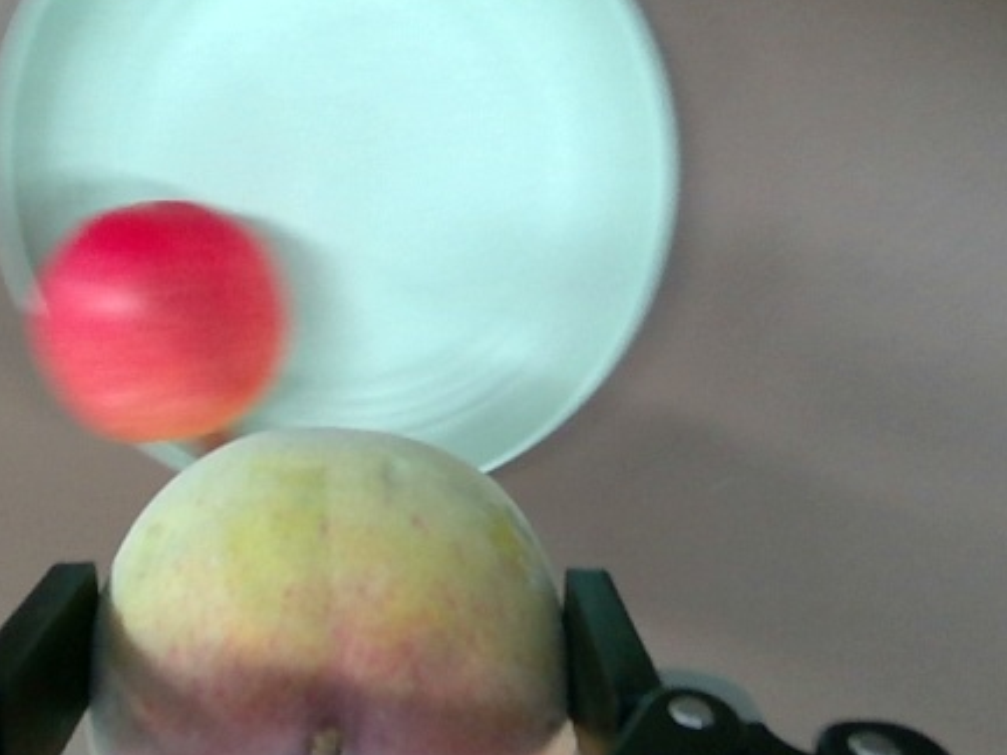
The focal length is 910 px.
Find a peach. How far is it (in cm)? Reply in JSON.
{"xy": [332, 621], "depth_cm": 12.6}
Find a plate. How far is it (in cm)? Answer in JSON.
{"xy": [332, 33], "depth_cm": 31.6}
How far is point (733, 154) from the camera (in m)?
0.318
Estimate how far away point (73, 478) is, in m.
0.361
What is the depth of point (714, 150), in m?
0.318
